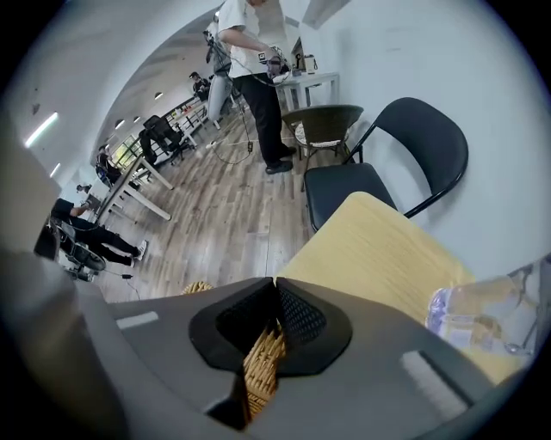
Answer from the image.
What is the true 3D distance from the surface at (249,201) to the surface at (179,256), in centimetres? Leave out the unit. 89
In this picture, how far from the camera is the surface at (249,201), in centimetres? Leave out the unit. 120
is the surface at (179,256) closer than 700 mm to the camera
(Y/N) N
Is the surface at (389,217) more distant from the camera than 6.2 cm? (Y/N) Y
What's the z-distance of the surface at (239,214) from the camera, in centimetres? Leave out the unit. 115
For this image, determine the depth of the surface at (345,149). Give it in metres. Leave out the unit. 1.20
